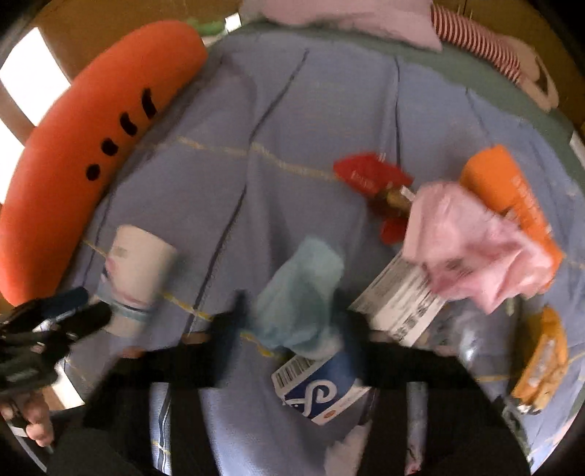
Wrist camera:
Is the point at [244, 207] in excess of 10 centimetres from the lens?
=> yes
ok so the point at [456, 98] and the point at [364, 397], which one is further away from the camera in this shot
=> the point at [456, 98]
Depth reading at the point at [371, 130]? Report lengths in centimetres.
=> approximately 21.7 centimetres
